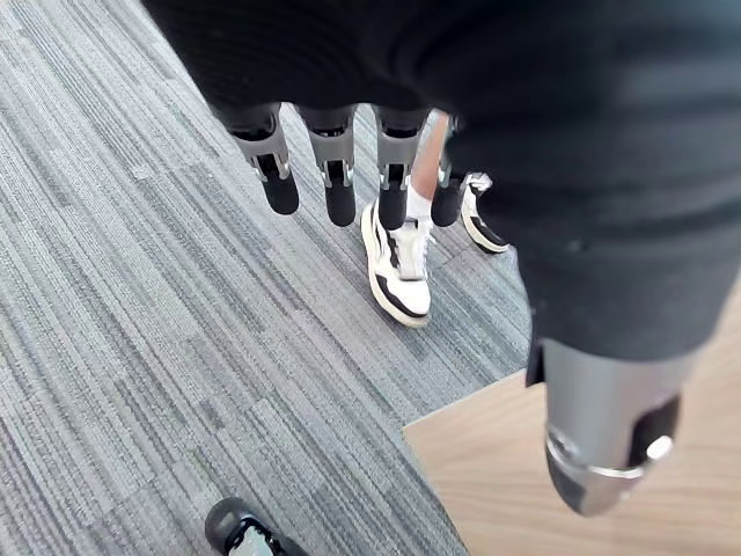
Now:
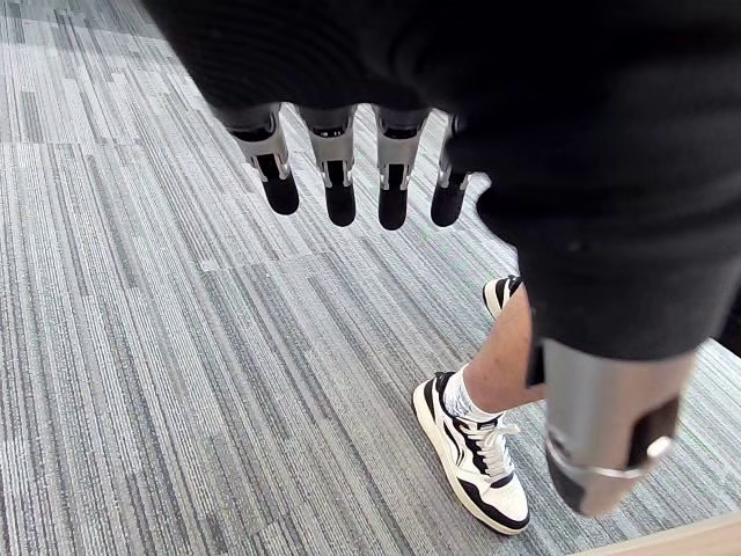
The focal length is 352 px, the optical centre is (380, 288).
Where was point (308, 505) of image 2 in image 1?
[292, 381]
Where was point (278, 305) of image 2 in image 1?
[228, 206]
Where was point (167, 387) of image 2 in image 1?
[132, 301]
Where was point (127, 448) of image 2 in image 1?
[109, 359]
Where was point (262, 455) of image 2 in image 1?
[241, 348]
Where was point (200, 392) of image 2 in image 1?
[167, 301]
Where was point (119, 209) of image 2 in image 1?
[25, 120]
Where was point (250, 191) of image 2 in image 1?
[169, 77]
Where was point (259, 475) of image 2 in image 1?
[242, 364]
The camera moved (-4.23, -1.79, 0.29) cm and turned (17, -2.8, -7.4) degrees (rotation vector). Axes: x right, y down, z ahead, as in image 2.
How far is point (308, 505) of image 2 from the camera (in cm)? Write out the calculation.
In image 1: (292, 381)
Lens distortion: small
Without the rotation = (292, 381) rotated by (-17, 2.8, 7.4) degrees = (280, 490)
Shift in x = 280 - 308 = -28 px
Pixels from centre = 280 - 380 = -100 px
Depth = (focal length * move right - pixels from centre * move ahead) / shift = (352 * (-4.23) - (-100) * 0.29) / (-28) = (-1488.96 - (-29)) / (-28) = -1459.96 / (-28) = 52.1 cm
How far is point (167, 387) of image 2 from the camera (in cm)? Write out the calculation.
In image 1: (132, 301)
Lens distortion: small
Without the rotation = (132, 301) rotated by (-17, 2.8, 7.4) degrees = (141, 375)
Shift in x = 141 - 167 = -26 px
Pixels from centre = 141 - 380 = -239 px
Depth = (focal length * move right - pixels from centre * move ahead) / shift = (352 * (-4.23) - (-239) * 0.29) / (-26) = (-1488.96 - (-69.31)) / (-26) = -1419.65 / (-26) = 54.6 cm
